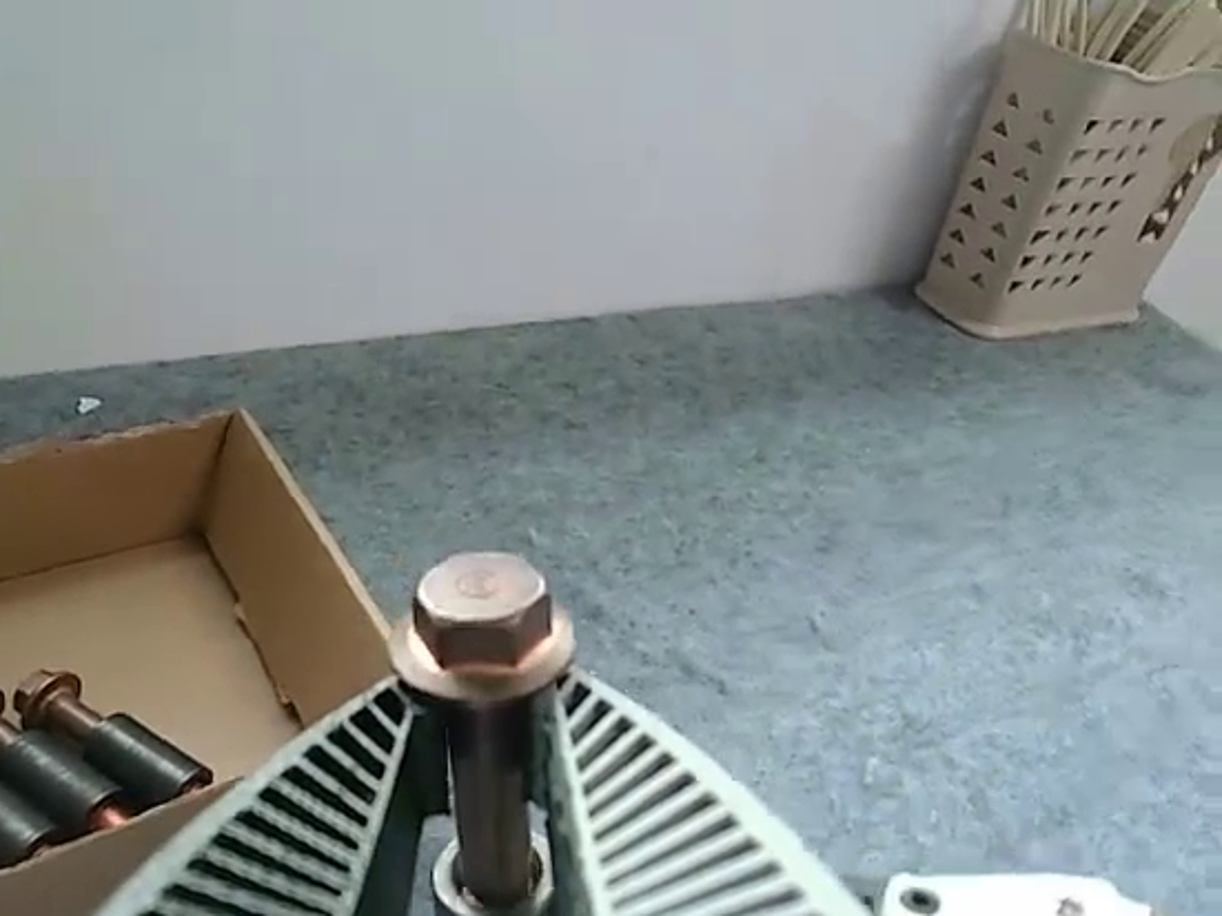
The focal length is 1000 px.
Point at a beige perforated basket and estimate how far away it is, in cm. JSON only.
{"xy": [1076, 189], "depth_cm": 54.3}
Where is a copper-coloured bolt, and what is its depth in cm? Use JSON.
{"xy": [480, 624], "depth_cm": 11.1}
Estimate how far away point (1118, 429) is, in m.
0.54
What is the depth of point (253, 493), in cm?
34.6
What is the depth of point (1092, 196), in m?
0.55
